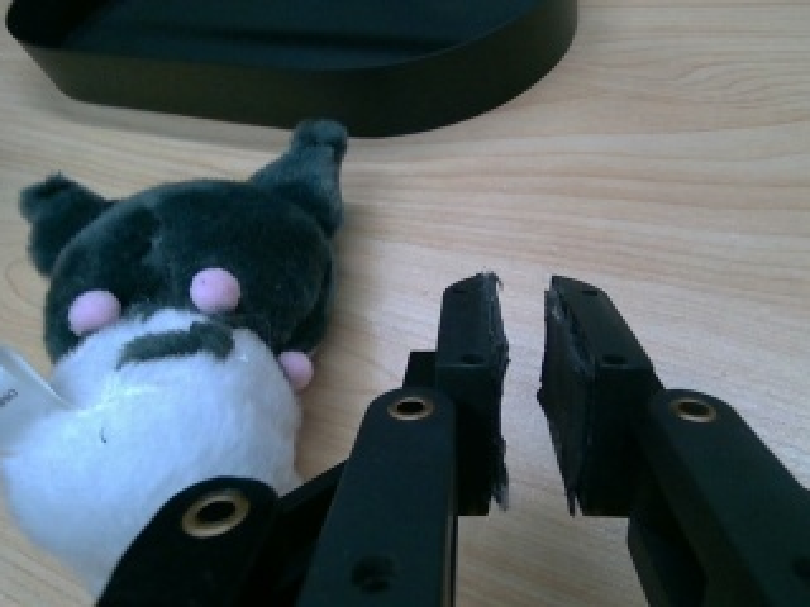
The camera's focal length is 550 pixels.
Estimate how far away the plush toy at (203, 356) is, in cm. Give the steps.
Real span: about 5.9 cm
Edge pixels: (46, 343), (309, 366)
Span in the image = sqrt((309 - 46)^2 + (366 - 343)^2) = 264 px
Distance from the camera = focal length * real span / span in the image = 550 * 5.9 / 264 = 12.3 cm
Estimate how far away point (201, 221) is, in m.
0.131
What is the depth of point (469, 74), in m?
0.199
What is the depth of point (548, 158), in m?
0.194
